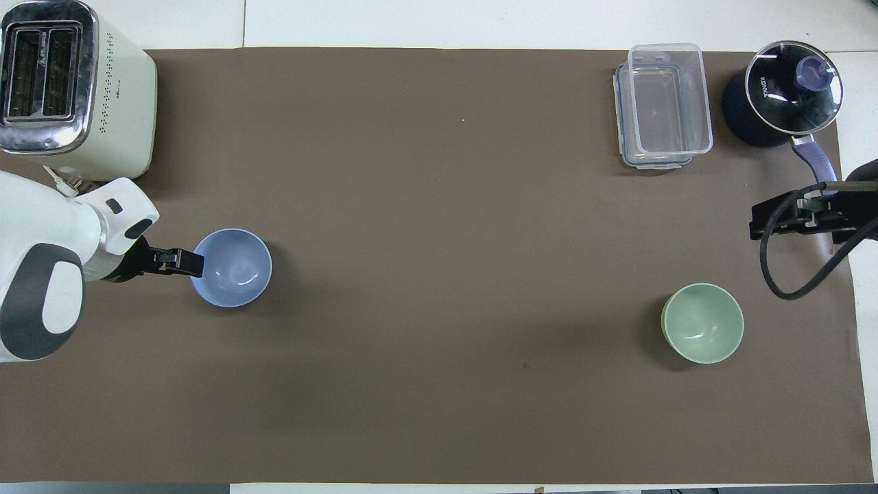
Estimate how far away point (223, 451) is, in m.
0.811
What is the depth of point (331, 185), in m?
0.875
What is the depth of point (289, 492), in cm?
81.1
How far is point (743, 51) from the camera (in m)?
0.900
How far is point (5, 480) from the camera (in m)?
0.806
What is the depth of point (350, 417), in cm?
82.2
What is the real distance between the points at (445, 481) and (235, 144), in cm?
71.8
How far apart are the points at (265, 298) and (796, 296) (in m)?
0.949
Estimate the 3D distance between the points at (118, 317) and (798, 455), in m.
1.221
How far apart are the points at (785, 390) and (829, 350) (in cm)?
11.2
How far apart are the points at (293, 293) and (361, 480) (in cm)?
34.6
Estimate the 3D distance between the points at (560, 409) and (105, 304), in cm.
83.3
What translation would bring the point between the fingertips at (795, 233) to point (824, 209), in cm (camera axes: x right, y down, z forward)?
-4.5, -1.9, -9.5
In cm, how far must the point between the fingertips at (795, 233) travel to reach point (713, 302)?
32.0
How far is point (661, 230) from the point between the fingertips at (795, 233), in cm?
32.8
